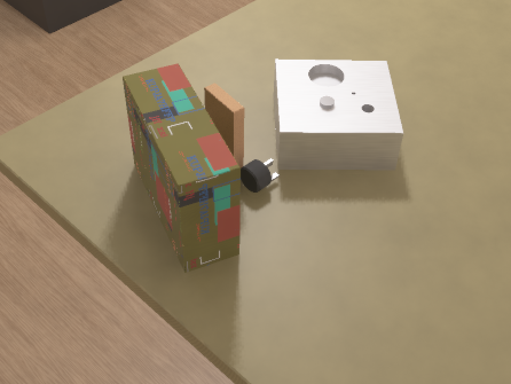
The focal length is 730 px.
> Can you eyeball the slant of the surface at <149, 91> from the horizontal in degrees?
0
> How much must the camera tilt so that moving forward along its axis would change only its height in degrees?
43
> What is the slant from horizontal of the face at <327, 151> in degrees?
90
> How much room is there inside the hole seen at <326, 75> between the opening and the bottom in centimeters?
1.6
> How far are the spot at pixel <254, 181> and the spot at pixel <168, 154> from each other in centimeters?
17.8
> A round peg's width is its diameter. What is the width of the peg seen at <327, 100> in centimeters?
2.0
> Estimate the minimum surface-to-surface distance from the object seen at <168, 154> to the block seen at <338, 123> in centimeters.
10.5
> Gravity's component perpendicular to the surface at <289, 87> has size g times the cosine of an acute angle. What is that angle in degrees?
0
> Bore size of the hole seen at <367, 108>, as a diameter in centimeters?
1.8
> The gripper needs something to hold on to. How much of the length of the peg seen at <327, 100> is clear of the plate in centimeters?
0.6
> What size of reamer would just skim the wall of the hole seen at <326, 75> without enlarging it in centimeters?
5.2
